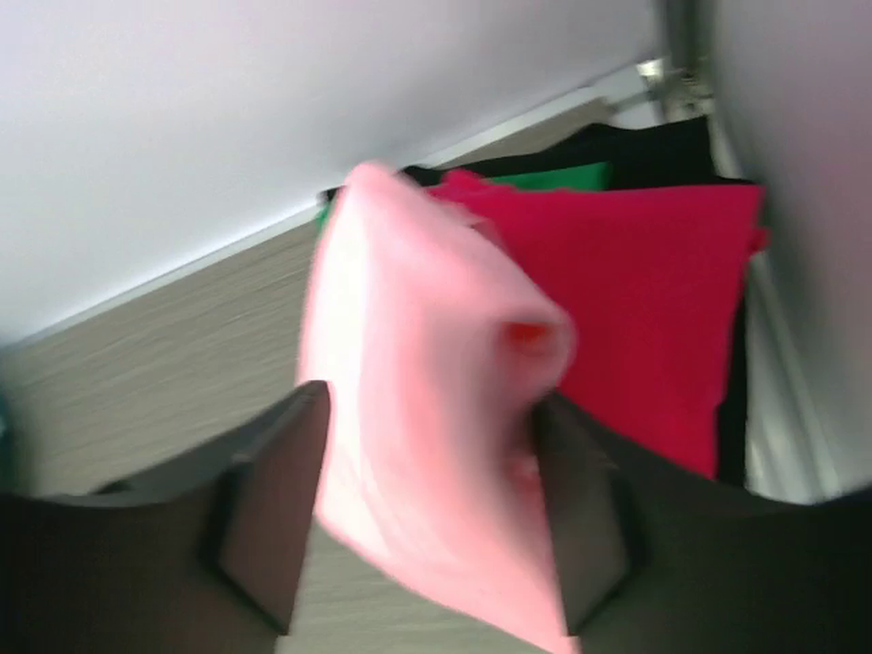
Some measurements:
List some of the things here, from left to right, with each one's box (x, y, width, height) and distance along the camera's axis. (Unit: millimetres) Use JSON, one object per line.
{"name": "green folded cloth", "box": [315, 162, 295, 70], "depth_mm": 294}
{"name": "black folded cloth", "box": [402, 117, 347, 369], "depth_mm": 299}

